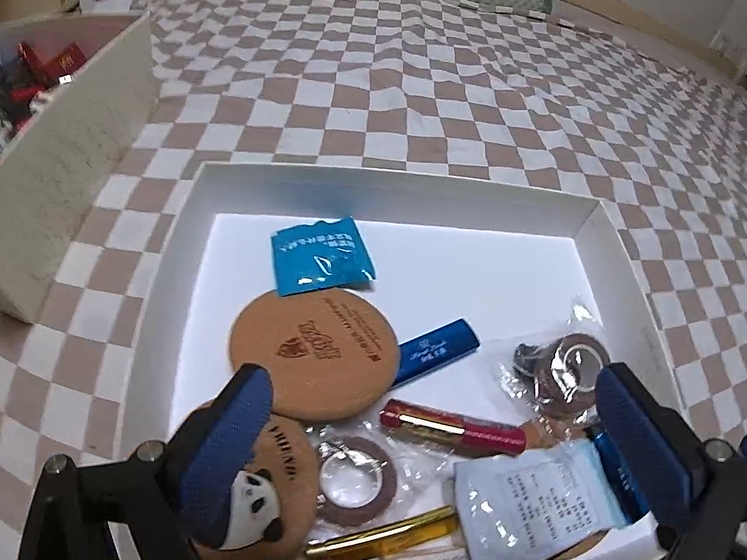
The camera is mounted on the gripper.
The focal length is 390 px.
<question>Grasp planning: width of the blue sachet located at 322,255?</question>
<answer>6.4 centimetres wide.</answer>
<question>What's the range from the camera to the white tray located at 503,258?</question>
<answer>I'd estimate 30.6 centimetres.</answer>
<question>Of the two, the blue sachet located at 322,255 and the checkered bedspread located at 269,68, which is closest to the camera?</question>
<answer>The blue sachet is in front.</answer>
